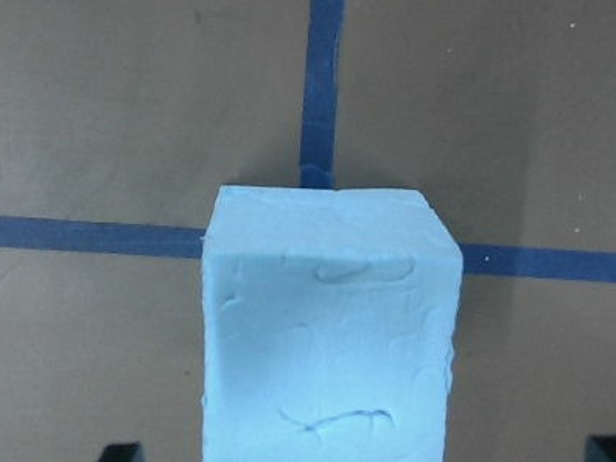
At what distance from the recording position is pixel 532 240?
22.7 cm

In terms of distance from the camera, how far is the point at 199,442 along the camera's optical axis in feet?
0.810

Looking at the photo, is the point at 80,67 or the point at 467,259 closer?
the point at 80,67

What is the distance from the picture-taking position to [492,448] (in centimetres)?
25.0

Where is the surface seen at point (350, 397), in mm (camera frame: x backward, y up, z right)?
(-176, -40, 10)

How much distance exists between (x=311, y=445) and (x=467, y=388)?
0.082 m

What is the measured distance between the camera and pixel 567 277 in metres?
0.231

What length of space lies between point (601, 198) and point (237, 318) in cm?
12.4

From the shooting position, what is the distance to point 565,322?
236 millimetres

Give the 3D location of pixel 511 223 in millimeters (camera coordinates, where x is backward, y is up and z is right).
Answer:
(-225, 2, 63)

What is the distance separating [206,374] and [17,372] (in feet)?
0.309

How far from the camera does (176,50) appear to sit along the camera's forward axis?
206 millimetres

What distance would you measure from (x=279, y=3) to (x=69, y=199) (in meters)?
0.086

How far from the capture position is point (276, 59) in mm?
208

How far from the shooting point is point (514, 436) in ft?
0.816

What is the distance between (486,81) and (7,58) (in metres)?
0.139

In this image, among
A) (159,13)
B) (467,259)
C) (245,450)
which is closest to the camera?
(245,450)

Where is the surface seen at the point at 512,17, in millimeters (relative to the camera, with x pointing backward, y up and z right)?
(-206, 61, 59)

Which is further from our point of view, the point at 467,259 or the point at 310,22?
the point at 467,259

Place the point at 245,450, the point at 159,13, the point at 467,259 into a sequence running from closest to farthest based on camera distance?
the point at 245,450
the point at 159,13
the point at 467,259

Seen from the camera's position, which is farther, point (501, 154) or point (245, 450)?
point (501, 154)

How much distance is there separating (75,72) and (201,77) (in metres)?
0.036

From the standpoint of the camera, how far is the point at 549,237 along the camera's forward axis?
0.744ft
